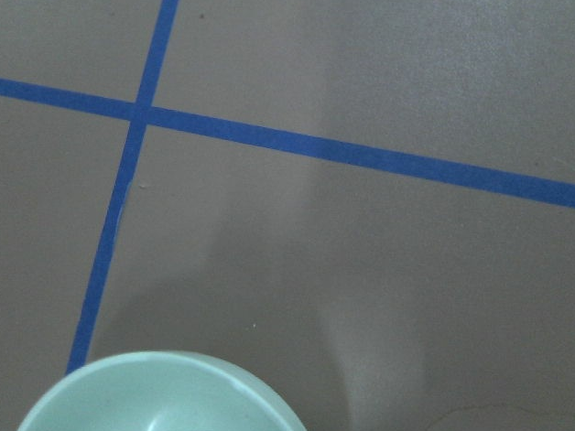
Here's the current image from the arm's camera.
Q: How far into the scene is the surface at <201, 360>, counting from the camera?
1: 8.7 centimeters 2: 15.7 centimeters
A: 2
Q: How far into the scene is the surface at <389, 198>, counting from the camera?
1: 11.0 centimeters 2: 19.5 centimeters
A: 2
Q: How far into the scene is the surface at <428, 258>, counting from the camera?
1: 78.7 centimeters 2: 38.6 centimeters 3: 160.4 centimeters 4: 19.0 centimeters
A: 4
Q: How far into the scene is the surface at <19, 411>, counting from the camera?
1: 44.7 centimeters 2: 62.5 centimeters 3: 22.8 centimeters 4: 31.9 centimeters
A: 3
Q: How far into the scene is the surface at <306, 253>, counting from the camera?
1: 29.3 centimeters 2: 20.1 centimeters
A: 2
